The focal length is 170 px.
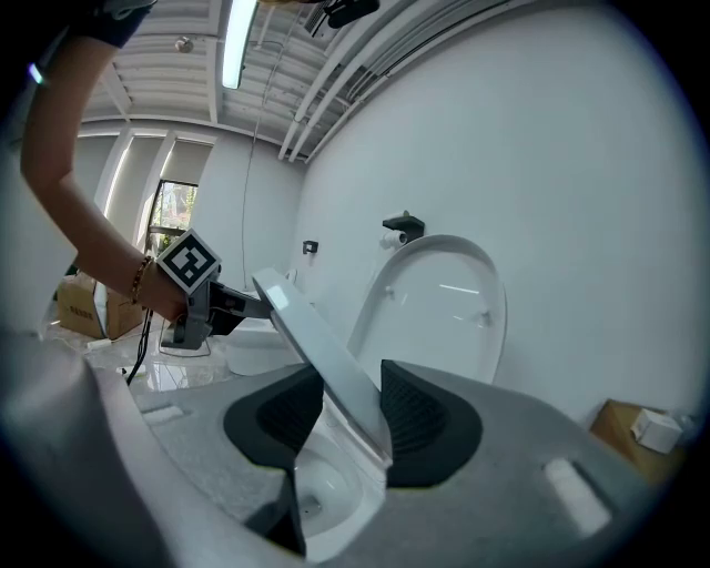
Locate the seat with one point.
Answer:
[316, 345]

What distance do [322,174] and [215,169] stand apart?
5.326 ft

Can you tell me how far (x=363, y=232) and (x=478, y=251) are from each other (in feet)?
2.490

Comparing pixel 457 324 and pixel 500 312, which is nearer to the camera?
pixel 500 312

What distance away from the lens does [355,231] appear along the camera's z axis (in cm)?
107.2

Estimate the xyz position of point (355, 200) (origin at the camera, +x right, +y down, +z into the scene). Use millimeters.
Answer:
(40, -566, 1114)

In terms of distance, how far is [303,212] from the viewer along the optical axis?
211.4cm

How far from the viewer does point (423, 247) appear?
1.437ft

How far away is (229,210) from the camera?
6.329 ft

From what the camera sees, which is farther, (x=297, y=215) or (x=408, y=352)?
(x=297, y=215)

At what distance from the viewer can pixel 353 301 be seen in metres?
1.016

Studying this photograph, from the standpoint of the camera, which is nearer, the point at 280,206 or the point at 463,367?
the point at 463,367

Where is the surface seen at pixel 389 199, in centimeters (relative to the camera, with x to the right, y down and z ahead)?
(21.7, -44.0, 83.9)

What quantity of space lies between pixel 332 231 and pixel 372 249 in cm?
55.5

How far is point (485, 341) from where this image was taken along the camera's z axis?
26.6cm

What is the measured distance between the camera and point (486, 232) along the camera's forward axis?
449mm

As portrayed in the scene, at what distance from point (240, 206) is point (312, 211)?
3.802 ft

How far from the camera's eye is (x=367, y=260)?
0.942m
